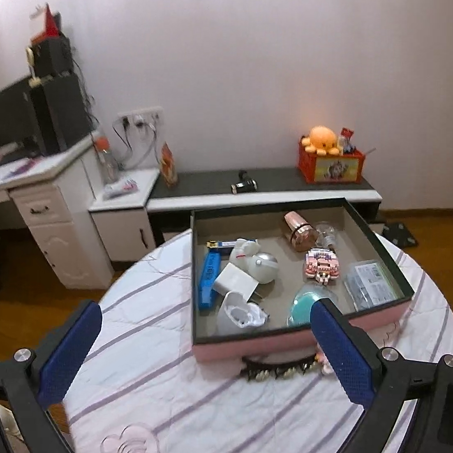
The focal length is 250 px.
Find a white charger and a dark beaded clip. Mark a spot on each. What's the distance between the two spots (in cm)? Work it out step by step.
White charger: pixel (235, 280), depth ≈ 31.7 cm
Dark beaded clip: pixel (271, 371), depth ≈ 24.3 cm
Difference across the image ≈ 10.0 cm
Depth difference = 31.7 − 24.3 = 7.4 cm
Total distance = √(difference across the image² + depth difference²) = √(10.0² + 7.4²) = 12.4 cm
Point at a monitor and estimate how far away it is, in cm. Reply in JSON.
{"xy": [17, 121], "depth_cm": 105.7}
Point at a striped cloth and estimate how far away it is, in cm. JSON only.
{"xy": [177, 409], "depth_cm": 21.6}
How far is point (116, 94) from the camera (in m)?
1.16
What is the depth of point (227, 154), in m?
1.35
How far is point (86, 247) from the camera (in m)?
1.13
